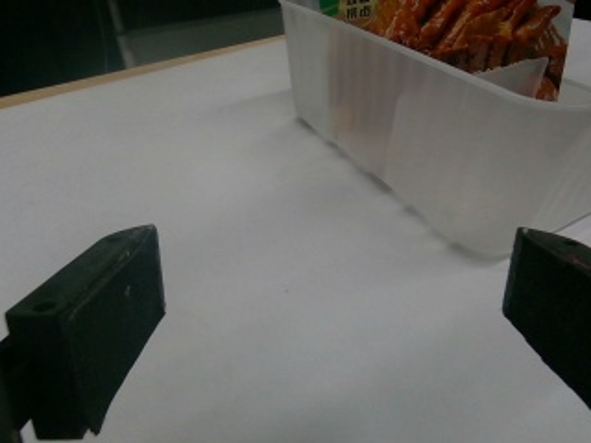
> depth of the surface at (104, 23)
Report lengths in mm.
~1455 mm.
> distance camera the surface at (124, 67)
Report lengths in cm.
~153.5 cm.
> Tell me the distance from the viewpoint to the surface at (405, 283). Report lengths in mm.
~208 mm.
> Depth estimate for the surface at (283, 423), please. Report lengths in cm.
~15.7 cm.
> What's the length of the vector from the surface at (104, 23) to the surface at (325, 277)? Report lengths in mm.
~1620 mm.
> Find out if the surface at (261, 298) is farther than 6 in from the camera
Yes.
